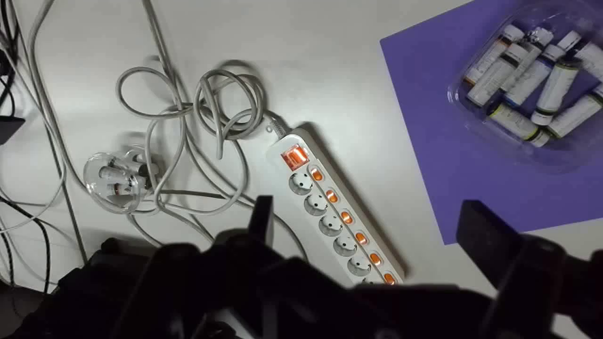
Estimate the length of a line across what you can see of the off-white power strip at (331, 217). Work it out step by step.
Actual size: about 7.9 cm
Edges: (314, 229), (355, 201)
Size in pixels = sqrt((355 - 314)^2 + (229 - 201)^2) = 50 px
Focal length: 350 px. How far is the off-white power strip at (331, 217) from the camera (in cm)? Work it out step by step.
Depth = focal length * actual size / size in pixels = 350 * 7.9 / 50 = 55.3 cm
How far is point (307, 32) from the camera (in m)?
0.488
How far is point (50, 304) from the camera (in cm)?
66.0
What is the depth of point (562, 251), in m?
0.115
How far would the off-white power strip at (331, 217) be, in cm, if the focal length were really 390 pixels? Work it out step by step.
Depth = focal length * actual size / size in pixels = 390 * 7.9 / 50 = 61.6 cm
